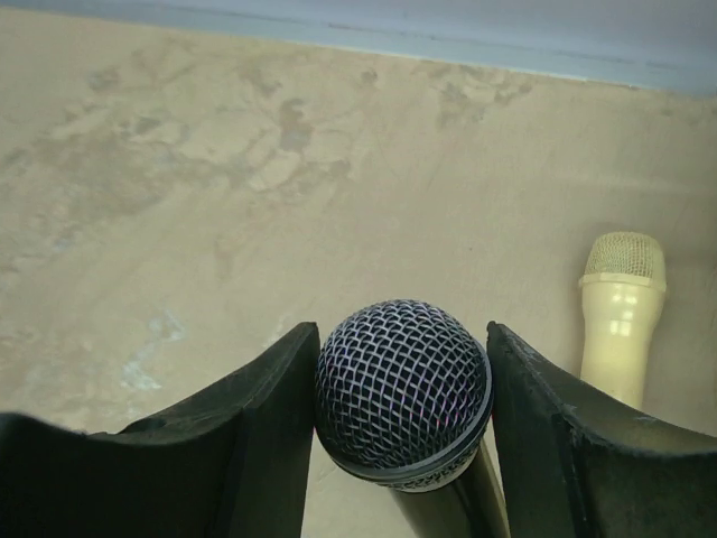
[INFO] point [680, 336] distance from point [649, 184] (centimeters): 10.5
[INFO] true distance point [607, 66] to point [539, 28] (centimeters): 5.9
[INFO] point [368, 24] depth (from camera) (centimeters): 39.7
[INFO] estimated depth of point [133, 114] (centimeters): 41.6
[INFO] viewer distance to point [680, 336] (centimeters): 28.2
